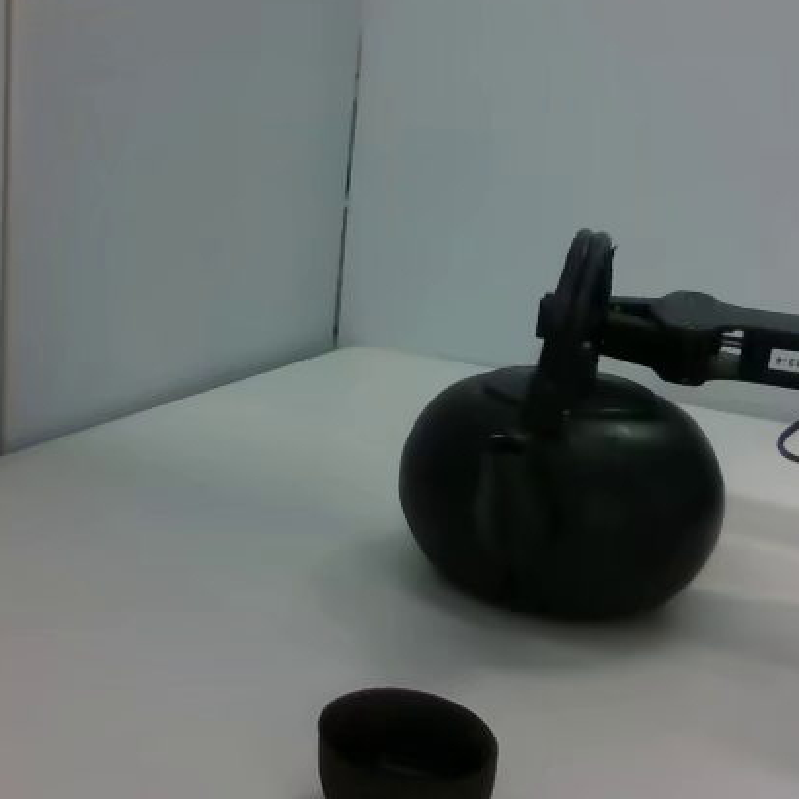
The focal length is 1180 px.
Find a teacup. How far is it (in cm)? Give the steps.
Location: (406, 745)
Edge pixels: (318, 743), (495, 743)
Size in pixels = 495 - 318 = 177 px
Actual size: about 5.1 cm
Depth = focal length * actual size / size in pixels = 1180 * 5.1 / 177 = 34.0 cm
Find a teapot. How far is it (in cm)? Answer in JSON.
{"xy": [564, 497], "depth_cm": 44.2}
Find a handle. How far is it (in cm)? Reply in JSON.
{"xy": [585, 283], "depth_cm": 45.4}
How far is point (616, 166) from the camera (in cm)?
86.7
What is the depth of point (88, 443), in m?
0.686
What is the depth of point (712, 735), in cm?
40.7
